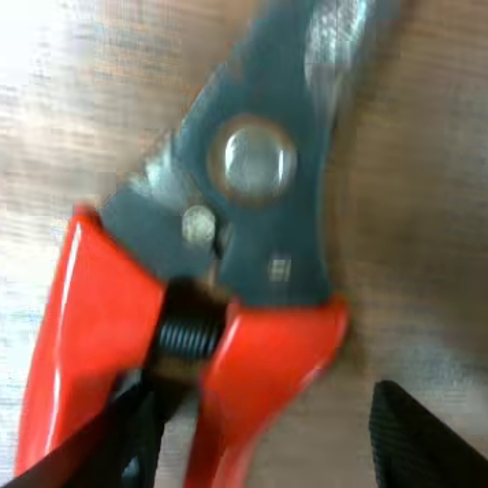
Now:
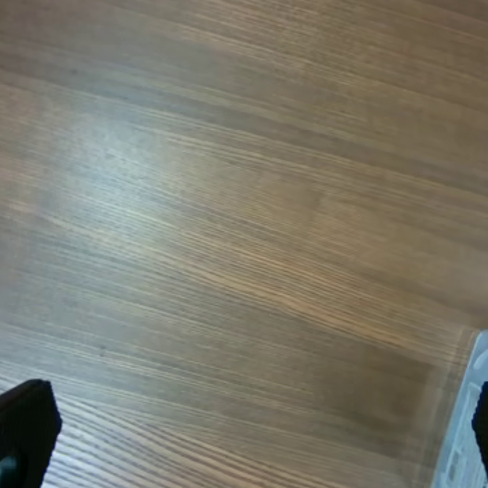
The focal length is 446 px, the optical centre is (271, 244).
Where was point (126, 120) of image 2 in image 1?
out of view
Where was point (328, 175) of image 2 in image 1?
out of view
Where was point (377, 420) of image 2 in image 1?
out of view
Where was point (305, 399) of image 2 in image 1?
out of view
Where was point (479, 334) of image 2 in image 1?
out of view
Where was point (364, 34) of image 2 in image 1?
out of view
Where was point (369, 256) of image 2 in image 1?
out of view
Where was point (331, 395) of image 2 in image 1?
out of view
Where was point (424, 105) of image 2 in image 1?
out of view
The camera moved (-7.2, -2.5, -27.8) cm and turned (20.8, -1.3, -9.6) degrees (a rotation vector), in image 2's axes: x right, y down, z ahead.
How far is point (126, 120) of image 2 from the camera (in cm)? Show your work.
Same point in image 1: out of view, so can't triangulate
Estimated depth ≈ 35.2 cm
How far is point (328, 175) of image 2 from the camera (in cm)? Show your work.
Same point in image 1: out of view, so can't triangulate
Estimated depth ≈ 35.7 cm
